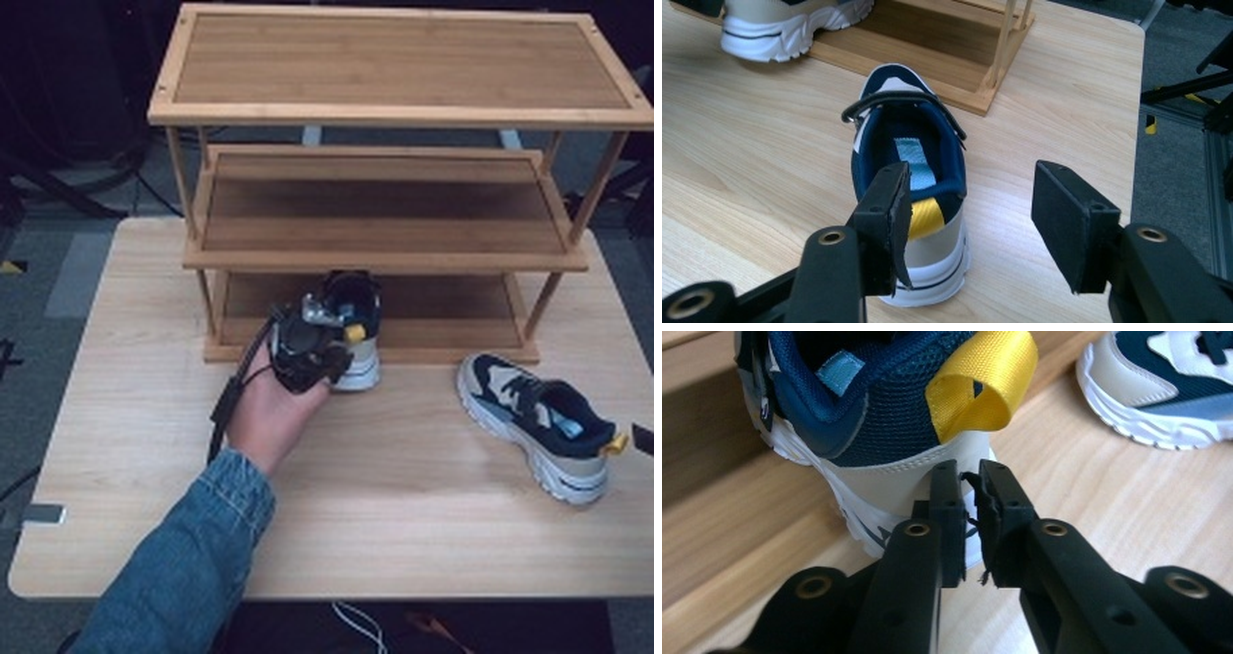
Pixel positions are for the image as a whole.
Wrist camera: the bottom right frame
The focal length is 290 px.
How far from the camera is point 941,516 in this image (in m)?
0.081

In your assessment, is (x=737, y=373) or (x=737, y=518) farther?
(x=737, y=373)

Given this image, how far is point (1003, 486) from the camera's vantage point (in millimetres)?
93

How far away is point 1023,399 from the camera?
8.96 inches

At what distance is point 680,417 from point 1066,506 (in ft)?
0.863

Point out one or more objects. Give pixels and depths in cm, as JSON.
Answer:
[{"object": "shoe", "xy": [884, 425], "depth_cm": 10.4}]

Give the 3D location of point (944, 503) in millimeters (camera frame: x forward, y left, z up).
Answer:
(83, 1, -3)

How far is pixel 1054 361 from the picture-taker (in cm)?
24.4

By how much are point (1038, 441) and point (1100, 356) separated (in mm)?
71

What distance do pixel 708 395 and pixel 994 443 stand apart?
20.5 centimetres

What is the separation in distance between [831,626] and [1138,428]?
236 mm

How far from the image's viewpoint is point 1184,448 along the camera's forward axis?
8.54 inches

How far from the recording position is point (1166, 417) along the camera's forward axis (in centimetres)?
20.2

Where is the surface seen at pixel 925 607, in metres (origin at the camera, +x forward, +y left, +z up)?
(0.052, 0.004, -0.021)

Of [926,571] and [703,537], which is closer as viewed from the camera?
[926,571]

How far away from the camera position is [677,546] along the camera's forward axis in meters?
0.154

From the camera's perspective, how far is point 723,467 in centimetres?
17.9

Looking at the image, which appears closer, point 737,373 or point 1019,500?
point 1019,500
